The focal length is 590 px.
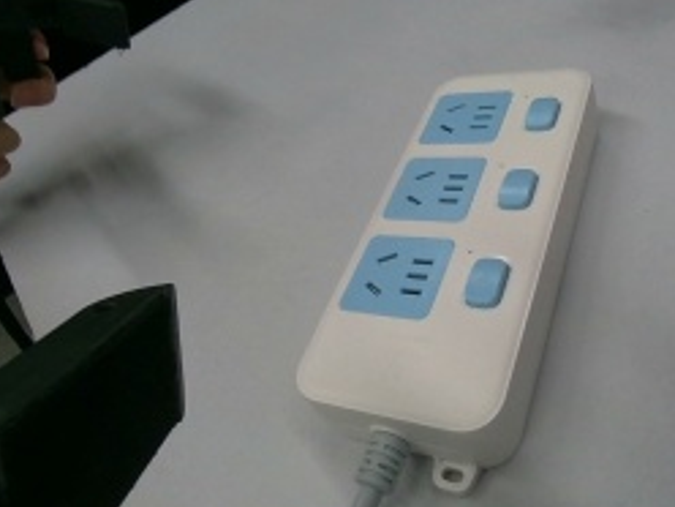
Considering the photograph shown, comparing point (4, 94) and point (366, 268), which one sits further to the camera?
point (4, 94)

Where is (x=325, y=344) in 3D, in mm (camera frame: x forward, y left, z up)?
(198, 4, -30)

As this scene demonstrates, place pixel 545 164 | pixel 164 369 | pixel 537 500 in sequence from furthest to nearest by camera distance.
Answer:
pixel 545 164 → pixel 537 500 → pixel 164 369

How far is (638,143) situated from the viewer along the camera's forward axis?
0.777 feet

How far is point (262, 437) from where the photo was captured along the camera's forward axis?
221 mm

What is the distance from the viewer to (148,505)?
0.731ft

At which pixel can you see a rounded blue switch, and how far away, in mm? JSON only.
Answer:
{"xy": [518, 186], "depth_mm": 206}

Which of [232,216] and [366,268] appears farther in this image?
[232,216]

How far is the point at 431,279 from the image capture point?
197mm

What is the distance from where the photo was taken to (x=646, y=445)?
162 millimetres

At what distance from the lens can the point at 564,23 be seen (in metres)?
0.32

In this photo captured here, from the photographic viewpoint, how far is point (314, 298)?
10.11 inches

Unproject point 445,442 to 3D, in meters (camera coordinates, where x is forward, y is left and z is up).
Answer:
(0.168, -0.031, -0.055)

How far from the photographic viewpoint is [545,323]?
19.2 centimetres

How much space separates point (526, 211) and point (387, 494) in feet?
0.34

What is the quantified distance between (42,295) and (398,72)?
238mm

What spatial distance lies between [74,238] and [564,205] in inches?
11.47

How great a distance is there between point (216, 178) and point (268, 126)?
0.153 feet
